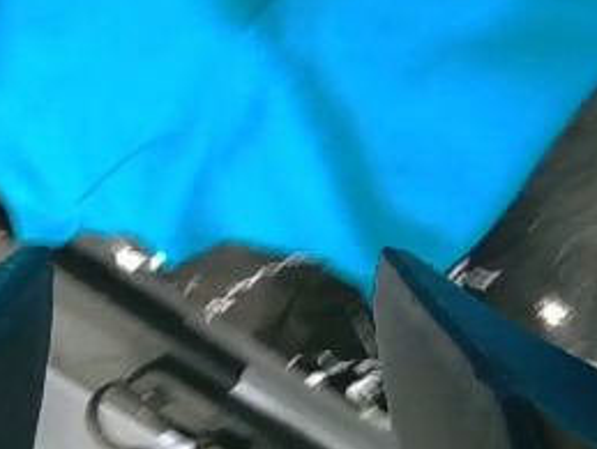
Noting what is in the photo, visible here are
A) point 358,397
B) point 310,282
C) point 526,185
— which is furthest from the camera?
point 358,397

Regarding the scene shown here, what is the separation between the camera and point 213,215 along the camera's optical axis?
0.275 metres

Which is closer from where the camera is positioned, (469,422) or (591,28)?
(469,422)

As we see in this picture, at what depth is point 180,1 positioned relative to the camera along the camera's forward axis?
203mm

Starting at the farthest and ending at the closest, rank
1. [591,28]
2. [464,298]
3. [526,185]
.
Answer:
[526,185]
[591,28]
[464,298]

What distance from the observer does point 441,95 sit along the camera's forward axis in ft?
0.638

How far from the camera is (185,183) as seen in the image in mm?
265

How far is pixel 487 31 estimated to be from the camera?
6.83 inches

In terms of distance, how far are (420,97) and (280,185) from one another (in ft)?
0.205

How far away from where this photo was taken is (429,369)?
113 millimetres

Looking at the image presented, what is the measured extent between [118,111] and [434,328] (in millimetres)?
163

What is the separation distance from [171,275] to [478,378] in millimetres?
245

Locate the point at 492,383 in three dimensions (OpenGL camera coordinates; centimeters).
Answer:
(1.9, -1.5, -9.2)

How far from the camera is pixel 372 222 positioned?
24.3 cm

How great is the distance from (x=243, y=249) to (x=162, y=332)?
10.4 cm

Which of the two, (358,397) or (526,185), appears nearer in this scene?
(526,185)

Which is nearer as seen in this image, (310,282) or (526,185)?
(526,185)

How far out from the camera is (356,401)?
13.98 inches

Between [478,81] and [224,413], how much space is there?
0.254m

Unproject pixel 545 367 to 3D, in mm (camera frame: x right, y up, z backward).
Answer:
(25, -14, -96)

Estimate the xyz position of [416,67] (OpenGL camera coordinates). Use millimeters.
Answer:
(25, 33, -191)

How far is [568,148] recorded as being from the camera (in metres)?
0.200

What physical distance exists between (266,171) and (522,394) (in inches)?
6.44
